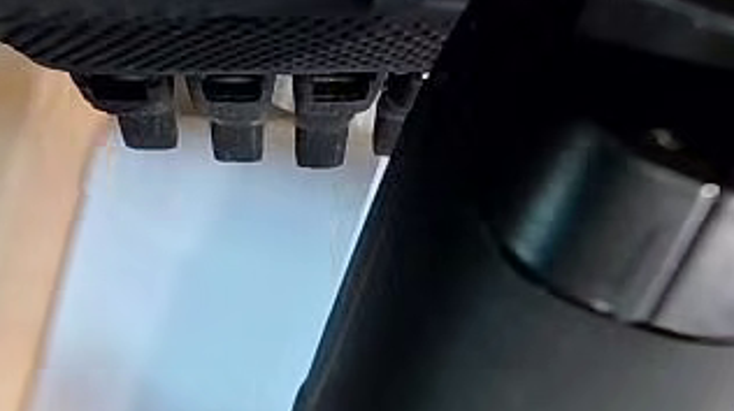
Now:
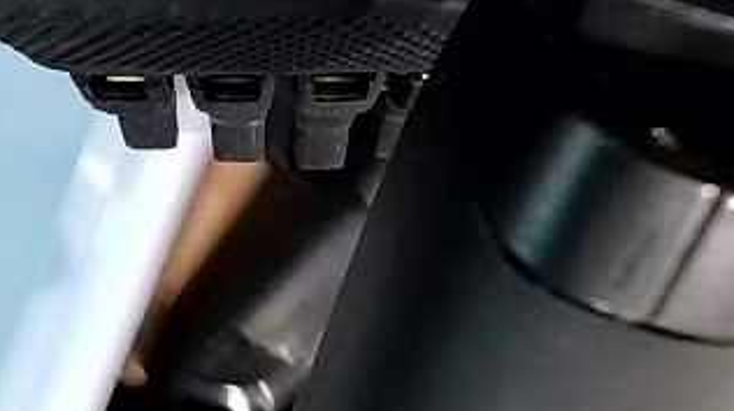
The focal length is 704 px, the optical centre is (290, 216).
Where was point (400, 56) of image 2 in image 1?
on the gripper
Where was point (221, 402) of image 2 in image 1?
out of view
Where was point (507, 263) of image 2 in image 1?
on the gripper
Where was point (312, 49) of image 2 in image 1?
on the gripper
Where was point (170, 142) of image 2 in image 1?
on the gripper
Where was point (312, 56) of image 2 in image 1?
on the gripper
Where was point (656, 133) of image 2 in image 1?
on the gripper
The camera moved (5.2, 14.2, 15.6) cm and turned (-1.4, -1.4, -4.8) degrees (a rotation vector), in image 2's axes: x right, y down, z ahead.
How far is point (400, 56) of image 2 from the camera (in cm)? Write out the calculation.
Same point in image 1: it moves with the camera, so can't triangulate
Depth by eye ≈ 8.5 cm
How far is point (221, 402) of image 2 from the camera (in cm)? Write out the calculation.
Same point in image 1: out of view, so can't triangulate
Depth by eye ≈ 36.5 cm
